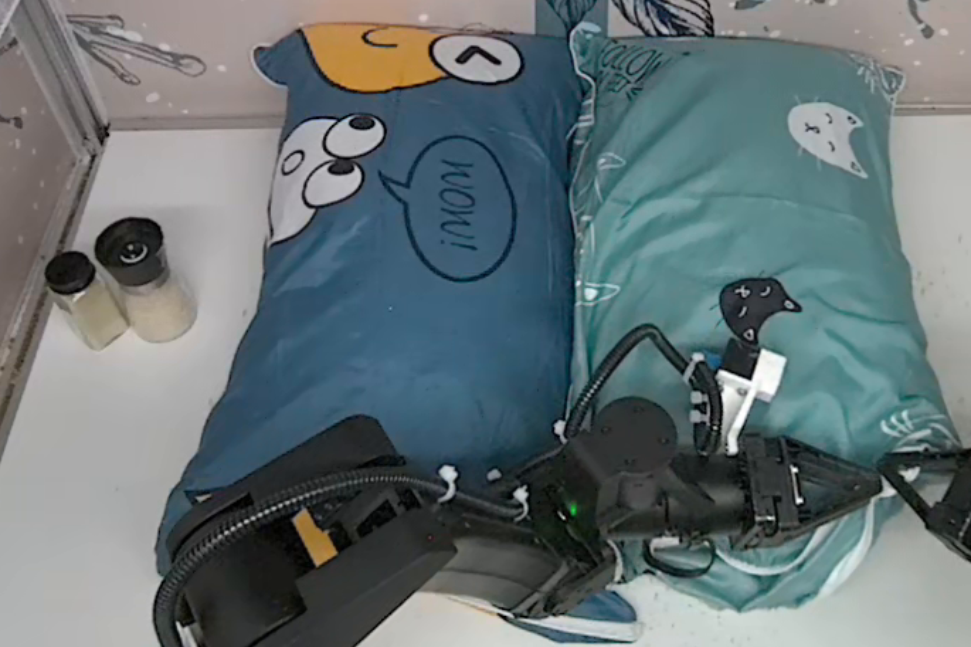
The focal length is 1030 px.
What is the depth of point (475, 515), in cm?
58.3
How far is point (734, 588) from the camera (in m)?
0.84
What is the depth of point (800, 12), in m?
1.18
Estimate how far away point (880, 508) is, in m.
0.77
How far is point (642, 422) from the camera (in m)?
0.68
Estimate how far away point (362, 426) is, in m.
0.54
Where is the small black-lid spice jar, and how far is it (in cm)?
(71, 273), 97.8 cm
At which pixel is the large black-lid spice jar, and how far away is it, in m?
(129, 251), 0.971 m
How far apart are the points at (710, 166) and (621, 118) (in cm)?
12.1
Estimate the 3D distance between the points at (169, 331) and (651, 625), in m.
0.54
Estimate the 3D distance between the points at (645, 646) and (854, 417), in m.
0.26
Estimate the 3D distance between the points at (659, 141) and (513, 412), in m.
0.31
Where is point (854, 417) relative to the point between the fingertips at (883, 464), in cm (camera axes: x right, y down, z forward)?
0.6, -1.6, 9.0
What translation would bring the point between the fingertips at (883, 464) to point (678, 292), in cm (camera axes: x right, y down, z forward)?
-13.3, -11.6, 13.1
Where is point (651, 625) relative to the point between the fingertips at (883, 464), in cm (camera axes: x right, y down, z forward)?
-16.0, 15.8, 9.7
